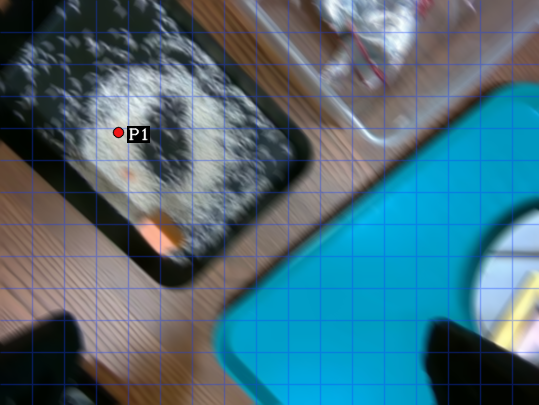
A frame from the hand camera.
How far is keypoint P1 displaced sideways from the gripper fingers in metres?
Roughly 0.128 m to the left for keypoint P1.
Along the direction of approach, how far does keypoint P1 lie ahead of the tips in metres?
0.266 m or so.
